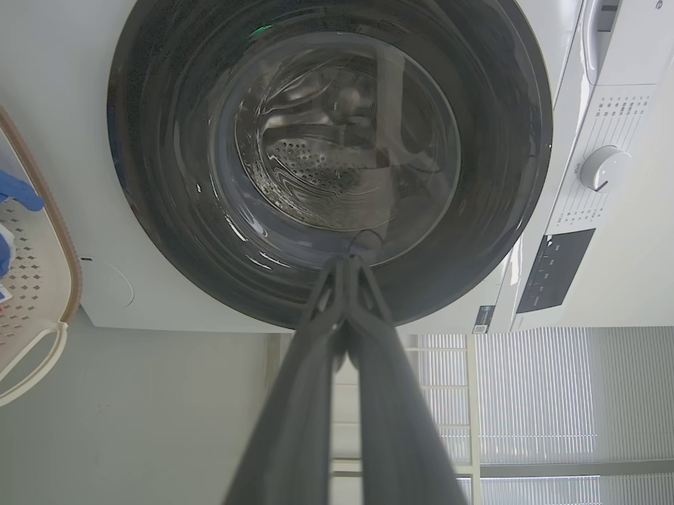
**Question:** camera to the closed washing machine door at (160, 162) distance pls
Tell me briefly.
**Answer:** Looks like 40.3 centimeters.

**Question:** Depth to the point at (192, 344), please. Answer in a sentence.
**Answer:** I'd estimate 105.8 centimeters.

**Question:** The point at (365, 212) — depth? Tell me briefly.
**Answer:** Approximately 49.7 centimeters.

